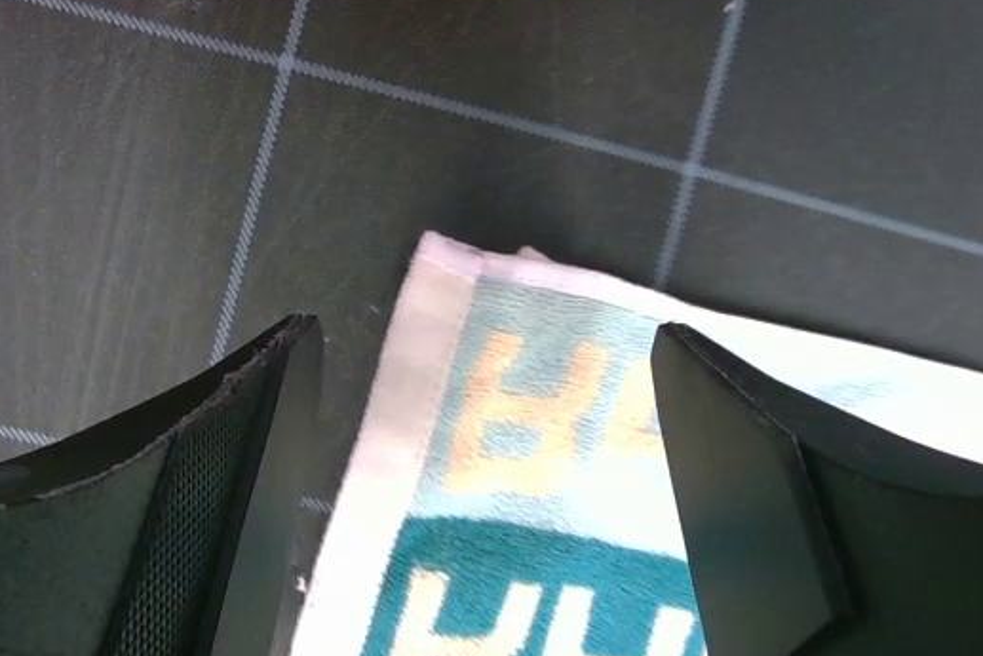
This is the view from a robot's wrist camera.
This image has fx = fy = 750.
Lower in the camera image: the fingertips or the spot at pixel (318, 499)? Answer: the spot at pixel (318, 499)
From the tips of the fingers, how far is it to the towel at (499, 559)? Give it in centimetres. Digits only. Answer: 6.5
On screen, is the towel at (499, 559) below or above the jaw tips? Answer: below
